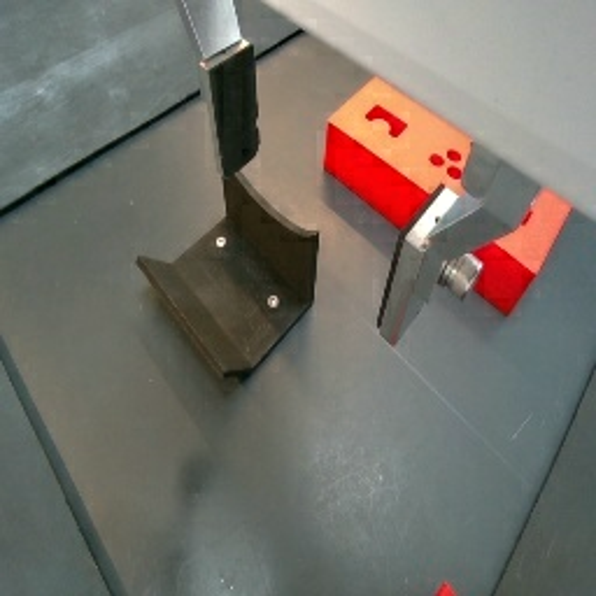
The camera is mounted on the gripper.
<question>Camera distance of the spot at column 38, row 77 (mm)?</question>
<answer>396 millimetres</answer>
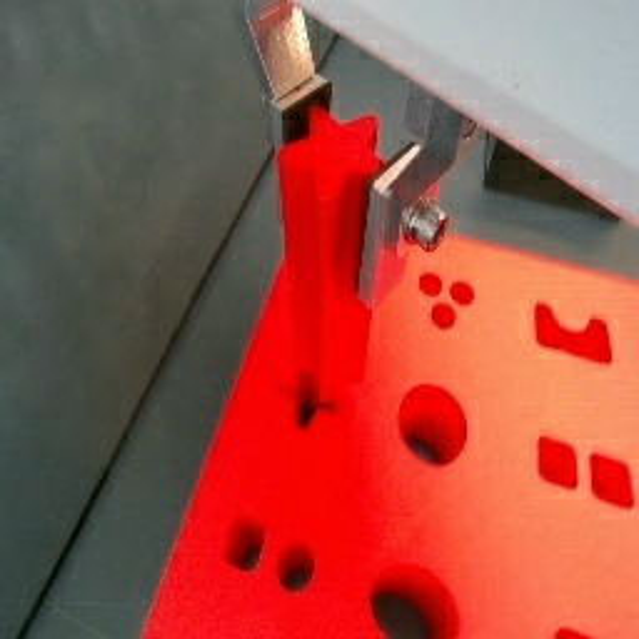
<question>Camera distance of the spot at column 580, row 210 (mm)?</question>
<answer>356 millimetres</answer>
